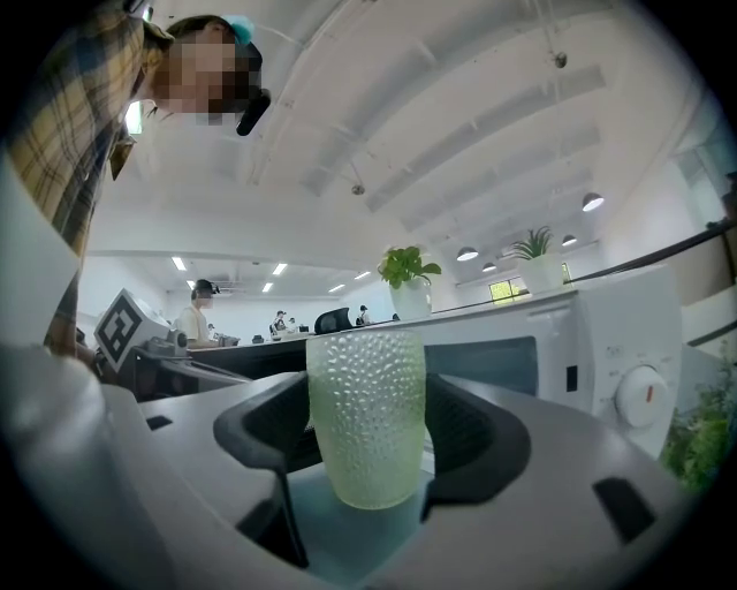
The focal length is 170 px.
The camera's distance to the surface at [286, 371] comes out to 264mm.
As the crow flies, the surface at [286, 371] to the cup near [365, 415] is 250mm.
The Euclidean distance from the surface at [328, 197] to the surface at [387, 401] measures 3762mm.
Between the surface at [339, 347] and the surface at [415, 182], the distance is 3801mm.
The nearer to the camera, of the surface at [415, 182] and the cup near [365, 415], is the cup near [365, 415].
